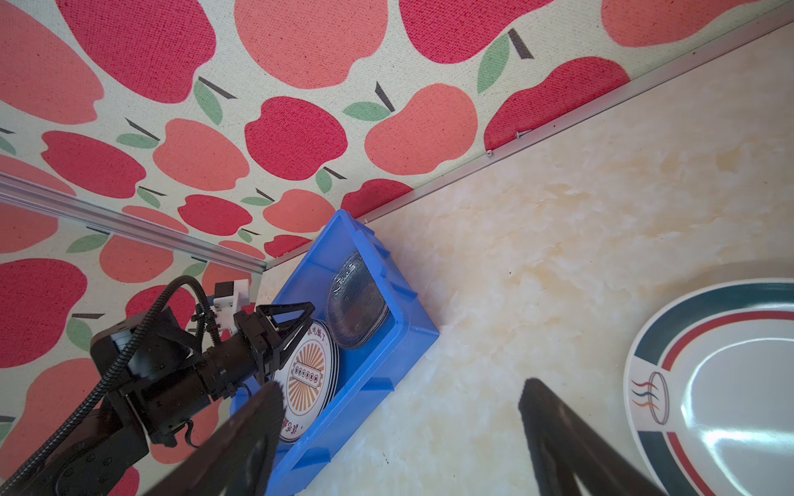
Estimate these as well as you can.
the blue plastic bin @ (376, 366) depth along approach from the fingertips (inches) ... 6
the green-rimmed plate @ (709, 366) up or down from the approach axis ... down
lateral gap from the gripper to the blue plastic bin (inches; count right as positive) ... -1
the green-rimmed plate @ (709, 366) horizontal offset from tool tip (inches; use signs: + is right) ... 9
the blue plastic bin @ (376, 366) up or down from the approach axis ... down
